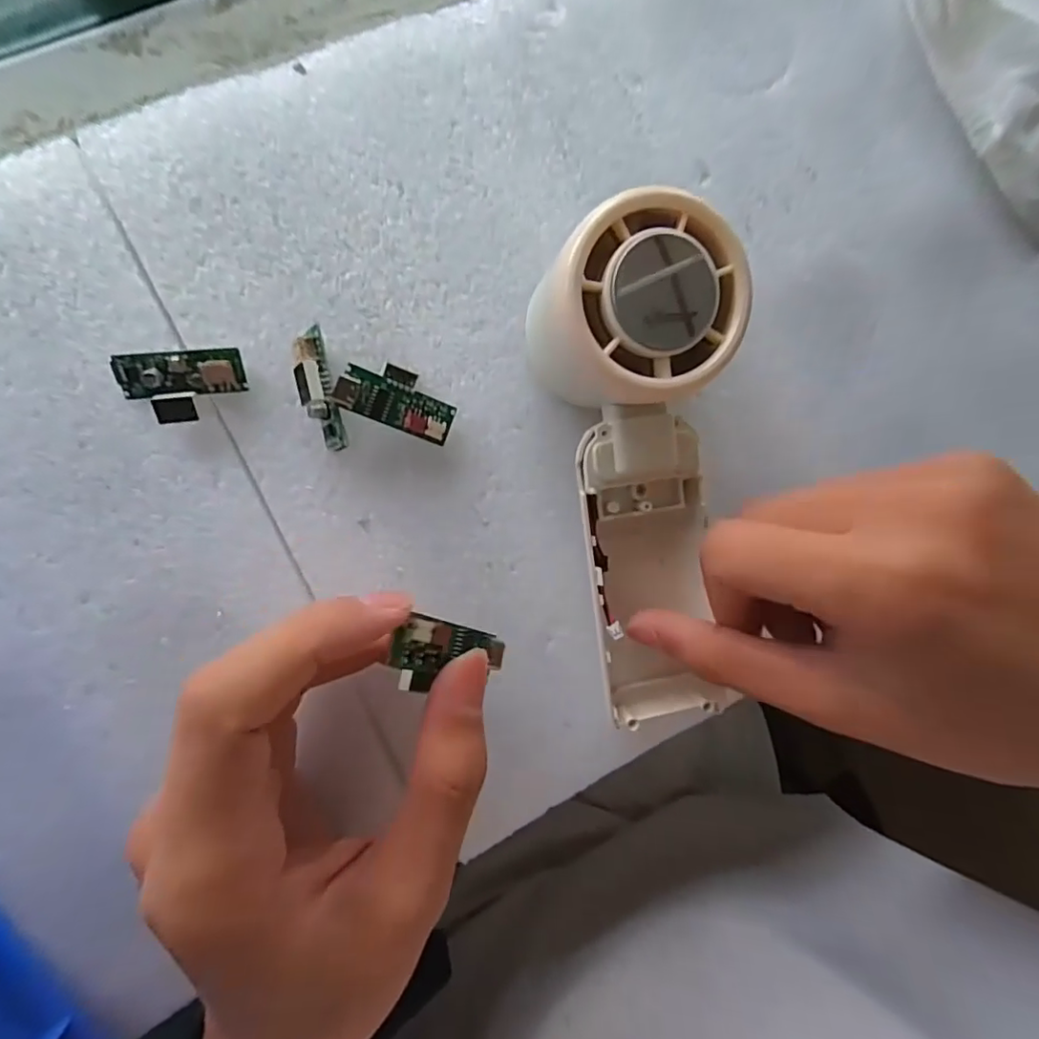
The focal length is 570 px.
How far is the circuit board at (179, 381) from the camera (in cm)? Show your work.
Edges: (116, 382), (246, 374)
Actual size ≈ 4.2 cm
Apparent size = √((246 - 116)² + (382 - 374)²) = 130 px
Depth = focal length · actual size / apparent size = 570 · 4.2 / 130 = 18.4 cm
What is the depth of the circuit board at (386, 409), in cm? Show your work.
Edges: (338, 376), (453, 420)
Actual size ≈ 4.1 cm
Apparent size = √((453 - 338)² + (420 - 376)²) = 123 px
Depth = focal length · actual size / apparent size = 570 · 4.1 / 123 = 19.0 cm
